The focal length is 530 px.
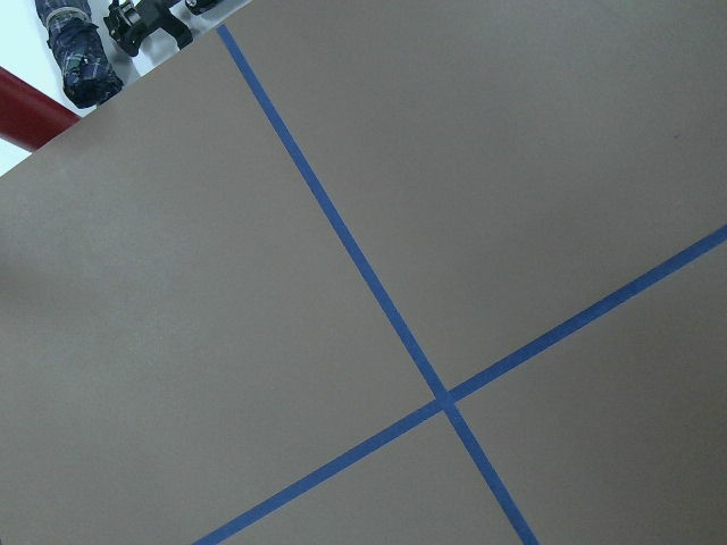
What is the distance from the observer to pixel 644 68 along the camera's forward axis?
418mm

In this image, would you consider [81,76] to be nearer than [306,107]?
No

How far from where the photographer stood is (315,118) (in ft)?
1.52

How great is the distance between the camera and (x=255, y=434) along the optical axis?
0.43 meters

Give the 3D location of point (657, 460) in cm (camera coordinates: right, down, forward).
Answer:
(20.9, 13.2, 37.6)

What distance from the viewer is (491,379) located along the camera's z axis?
405 millimetres

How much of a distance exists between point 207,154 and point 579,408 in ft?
1.24

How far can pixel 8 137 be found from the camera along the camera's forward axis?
53.3 cm

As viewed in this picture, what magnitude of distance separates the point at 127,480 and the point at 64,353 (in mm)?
129

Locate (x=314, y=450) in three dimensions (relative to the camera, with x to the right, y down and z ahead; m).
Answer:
(-0.040, 0.140, 0.422)

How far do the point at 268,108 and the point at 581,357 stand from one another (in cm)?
33.5

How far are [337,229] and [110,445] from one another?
0.27 metres

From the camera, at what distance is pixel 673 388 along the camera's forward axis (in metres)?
0.38

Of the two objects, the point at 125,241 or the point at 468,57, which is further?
the point at 125,241

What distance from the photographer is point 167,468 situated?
0.44m

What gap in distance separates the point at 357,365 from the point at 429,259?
10.3 cm

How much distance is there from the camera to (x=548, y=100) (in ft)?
1.41

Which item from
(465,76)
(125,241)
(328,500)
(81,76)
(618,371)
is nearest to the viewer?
(618,371)

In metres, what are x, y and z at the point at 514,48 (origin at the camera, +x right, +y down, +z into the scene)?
(0.125, -0.190, 0.441)

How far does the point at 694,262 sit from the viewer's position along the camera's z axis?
390mm

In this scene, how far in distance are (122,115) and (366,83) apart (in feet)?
0.78

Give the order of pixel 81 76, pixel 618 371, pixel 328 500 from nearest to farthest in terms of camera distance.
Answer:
pixel 618 371
pixel 328 500
pixel 81 76

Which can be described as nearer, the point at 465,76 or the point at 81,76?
the point at 465,76
